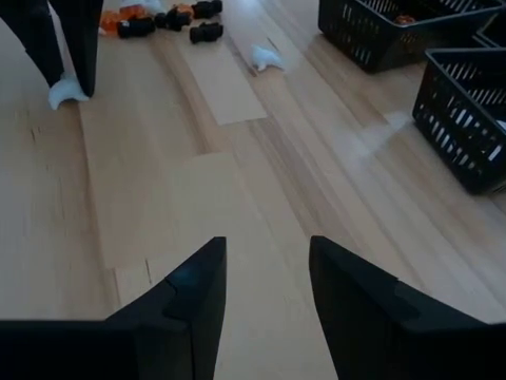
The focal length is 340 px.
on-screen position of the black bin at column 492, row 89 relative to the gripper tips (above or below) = above
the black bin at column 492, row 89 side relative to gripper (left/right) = right
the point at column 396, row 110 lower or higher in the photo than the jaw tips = higher
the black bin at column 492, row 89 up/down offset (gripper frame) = up 35 mm
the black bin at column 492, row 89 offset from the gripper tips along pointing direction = 210 mm
